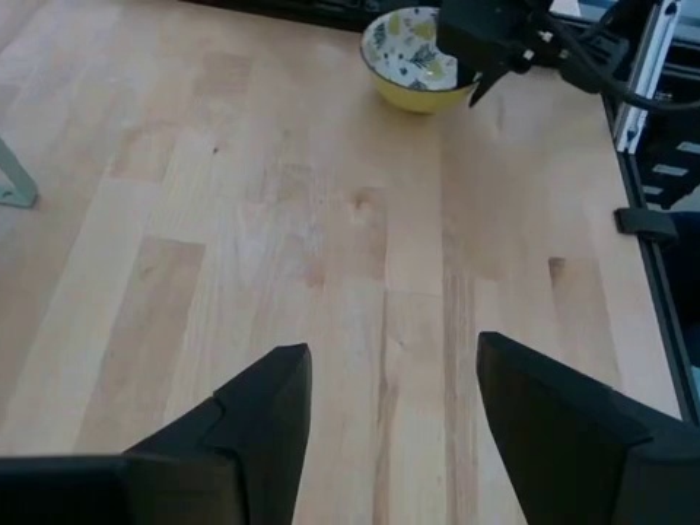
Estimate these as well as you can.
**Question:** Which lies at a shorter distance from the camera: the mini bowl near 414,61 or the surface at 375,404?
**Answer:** the surface at 375,404

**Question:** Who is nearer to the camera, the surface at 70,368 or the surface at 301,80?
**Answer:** the surface at 70,368

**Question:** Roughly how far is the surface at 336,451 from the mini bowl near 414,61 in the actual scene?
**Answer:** 361 millimetres

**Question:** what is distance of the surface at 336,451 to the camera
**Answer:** 305 millimetres

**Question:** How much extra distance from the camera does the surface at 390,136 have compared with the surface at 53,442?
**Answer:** 160 millimetres

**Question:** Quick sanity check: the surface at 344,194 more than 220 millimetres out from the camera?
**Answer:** yes

